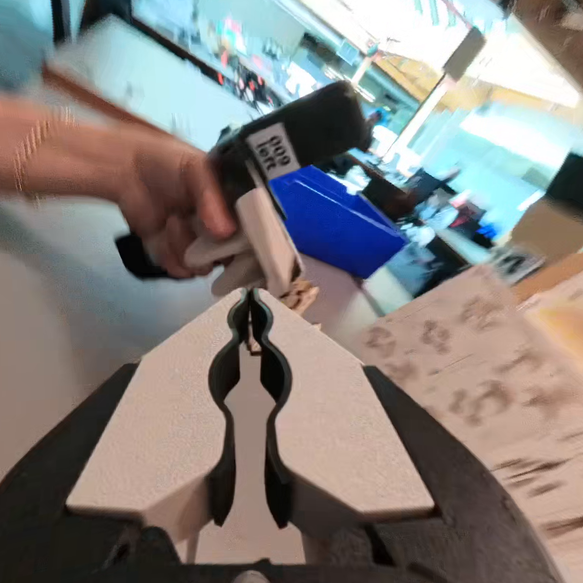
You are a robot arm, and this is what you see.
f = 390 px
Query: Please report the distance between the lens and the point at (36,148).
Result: ~25.3 centimeters.
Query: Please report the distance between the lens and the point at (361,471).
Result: ~6.9 centimeters.
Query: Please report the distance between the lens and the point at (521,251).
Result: ~198.4 centimeters.
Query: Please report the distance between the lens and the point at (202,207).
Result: ~22.6 centimeters.
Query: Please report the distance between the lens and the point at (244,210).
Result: ~21.0 centimeters.
